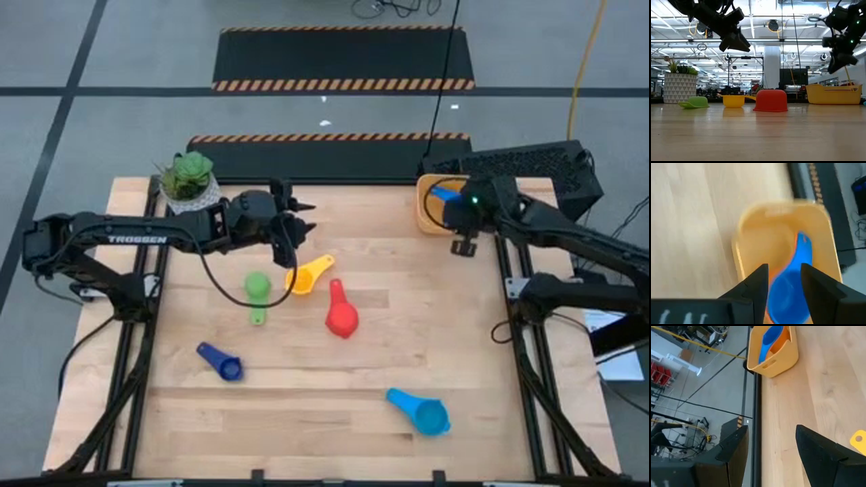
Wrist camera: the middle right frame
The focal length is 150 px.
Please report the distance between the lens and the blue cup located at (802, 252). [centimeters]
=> 20 cm
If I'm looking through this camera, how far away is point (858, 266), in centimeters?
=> 177 cm
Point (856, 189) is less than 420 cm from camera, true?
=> yes
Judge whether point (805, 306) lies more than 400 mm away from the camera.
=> no
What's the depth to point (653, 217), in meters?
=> 0.18 m
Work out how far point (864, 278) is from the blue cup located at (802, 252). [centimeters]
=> 213 cm
